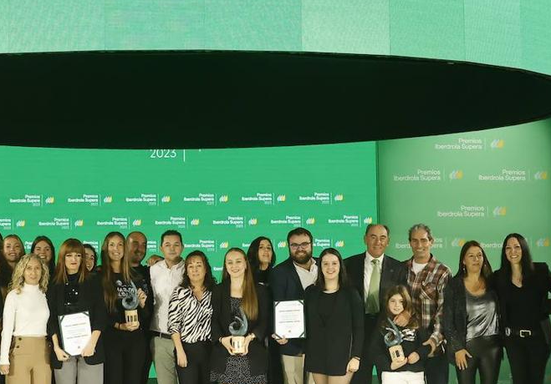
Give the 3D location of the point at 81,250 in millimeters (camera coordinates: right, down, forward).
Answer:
(-1168, 350, 6524)

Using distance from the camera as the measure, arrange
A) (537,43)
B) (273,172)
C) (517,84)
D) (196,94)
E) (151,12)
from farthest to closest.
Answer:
(273,172), (196,94), (517,84), (537,43), (151,12)

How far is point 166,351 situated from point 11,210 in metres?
3.18

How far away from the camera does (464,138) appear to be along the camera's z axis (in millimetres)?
10207

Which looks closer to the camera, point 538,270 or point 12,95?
point 12,95

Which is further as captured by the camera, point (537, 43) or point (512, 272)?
point (512, 272)

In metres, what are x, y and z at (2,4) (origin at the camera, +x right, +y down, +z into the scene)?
(-0.45, -0.31, 1.78)

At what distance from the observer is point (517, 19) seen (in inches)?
82.0

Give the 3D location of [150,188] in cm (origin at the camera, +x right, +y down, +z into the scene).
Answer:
(-112, -3, 974)

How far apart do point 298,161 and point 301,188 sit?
0.80ft

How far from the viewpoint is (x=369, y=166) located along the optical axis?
10.0 meters

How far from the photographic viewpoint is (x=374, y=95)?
3496 mm

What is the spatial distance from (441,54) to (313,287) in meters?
4.83

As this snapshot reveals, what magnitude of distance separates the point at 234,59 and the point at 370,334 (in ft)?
13.1

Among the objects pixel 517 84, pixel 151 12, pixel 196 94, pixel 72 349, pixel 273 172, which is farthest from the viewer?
pixel 273 172

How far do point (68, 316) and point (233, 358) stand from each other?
103cm

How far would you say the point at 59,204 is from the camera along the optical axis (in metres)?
9.67

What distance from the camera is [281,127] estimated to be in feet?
12.7

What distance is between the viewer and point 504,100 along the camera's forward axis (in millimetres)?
3114

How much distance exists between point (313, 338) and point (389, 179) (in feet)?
12.2

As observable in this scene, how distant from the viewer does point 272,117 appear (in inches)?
151

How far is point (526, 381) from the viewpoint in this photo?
6.79m
